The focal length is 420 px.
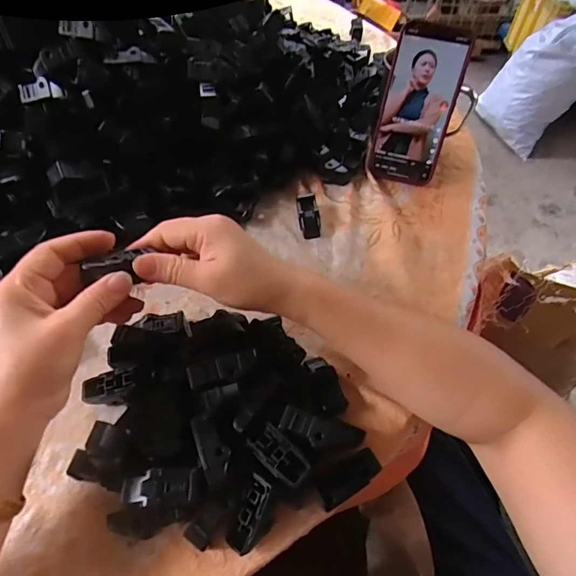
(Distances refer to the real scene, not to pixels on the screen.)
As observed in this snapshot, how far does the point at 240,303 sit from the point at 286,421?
0.287 ft

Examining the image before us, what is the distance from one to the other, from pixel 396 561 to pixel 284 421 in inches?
12.90

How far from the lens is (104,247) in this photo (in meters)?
0.286

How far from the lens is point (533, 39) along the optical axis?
1.158 m

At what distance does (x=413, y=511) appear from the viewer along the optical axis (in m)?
0.477

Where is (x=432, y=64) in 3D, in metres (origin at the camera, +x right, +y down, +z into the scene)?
(0.147, -0.226, 0.427)

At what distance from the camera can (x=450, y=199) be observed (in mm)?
467

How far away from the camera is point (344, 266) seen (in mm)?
419

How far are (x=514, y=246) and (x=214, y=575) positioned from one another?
4.133ft

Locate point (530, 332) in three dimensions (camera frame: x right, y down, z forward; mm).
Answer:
(374, 69, 648)

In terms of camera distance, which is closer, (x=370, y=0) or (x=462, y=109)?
(x=462, y=109)

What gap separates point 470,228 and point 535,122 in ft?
3.300

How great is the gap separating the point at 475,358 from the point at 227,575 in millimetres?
226

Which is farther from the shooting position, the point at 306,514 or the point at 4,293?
the point at 306,514

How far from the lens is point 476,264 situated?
0.419 m

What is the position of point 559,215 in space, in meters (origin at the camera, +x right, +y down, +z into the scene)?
(0.771, -0.206, 1.197)

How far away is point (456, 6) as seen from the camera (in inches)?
59.64

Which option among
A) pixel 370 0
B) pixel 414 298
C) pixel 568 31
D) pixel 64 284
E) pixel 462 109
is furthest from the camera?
pixel 370 0

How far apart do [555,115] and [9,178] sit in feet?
4.277

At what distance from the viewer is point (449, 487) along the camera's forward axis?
1.700 ft

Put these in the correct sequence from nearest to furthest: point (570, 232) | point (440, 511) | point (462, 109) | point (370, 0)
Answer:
1. point (440, 511)
2. point (570, 232)
3. point (462, 109)
4. point (370, 0)

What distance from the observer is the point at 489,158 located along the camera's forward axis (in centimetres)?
136.7

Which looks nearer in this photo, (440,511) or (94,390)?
(94,390)
